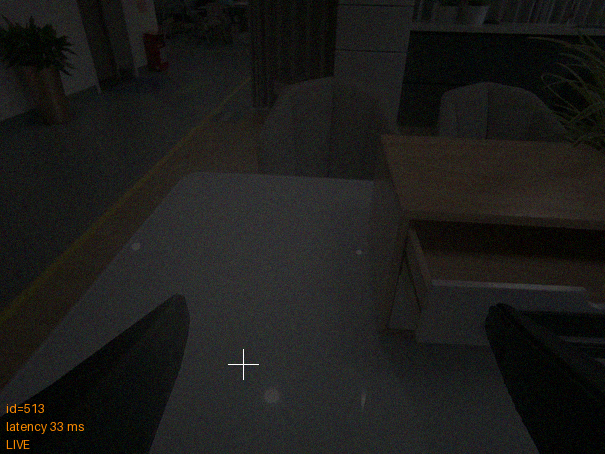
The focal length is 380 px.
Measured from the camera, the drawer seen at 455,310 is 35.2cm away.
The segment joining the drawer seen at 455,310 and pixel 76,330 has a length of 51.1cm.
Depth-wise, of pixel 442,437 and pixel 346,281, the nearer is pixel 442,437.
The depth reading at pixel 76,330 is 54.0cm.
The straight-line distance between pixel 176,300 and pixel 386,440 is 40.3cm.
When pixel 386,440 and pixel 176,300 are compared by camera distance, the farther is pixel 386,440.
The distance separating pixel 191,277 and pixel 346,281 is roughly 26.5cm.
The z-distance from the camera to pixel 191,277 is 64.6cm.
